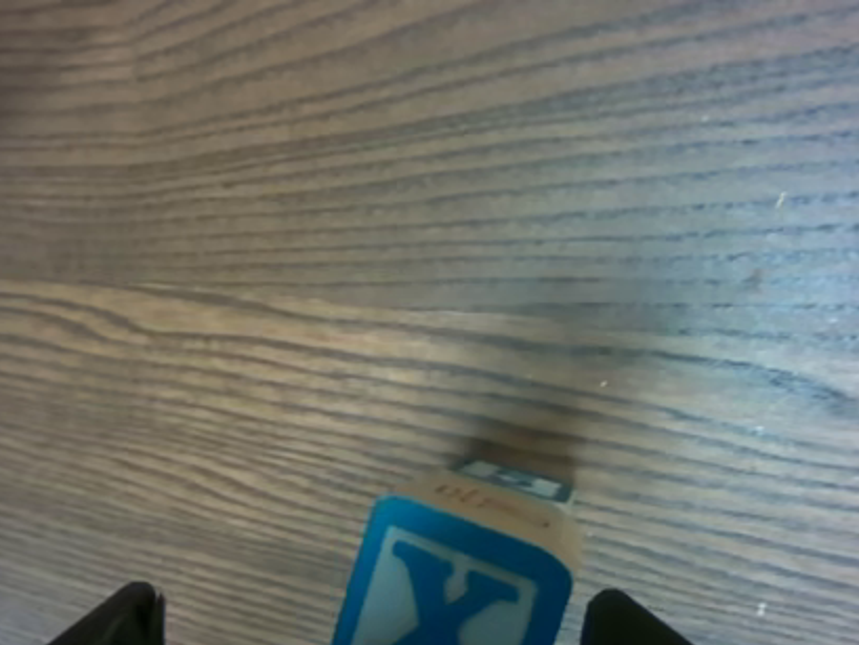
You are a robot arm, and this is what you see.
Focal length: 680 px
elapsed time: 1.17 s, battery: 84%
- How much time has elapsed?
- 1.17 s
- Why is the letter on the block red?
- The letter on the block is blue, not red.
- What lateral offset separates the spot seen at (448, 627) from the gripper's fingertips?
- Best guess: 0.3 in to the right.
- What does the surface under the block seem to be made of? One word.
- Wood
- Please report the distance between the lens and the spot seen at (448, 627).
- The spot seen at (448, 627) sits about 3.6 in away.
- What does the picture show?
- A toy block with a blue border and a letter X sits on a wood-grain surface between two dark gripper tips.
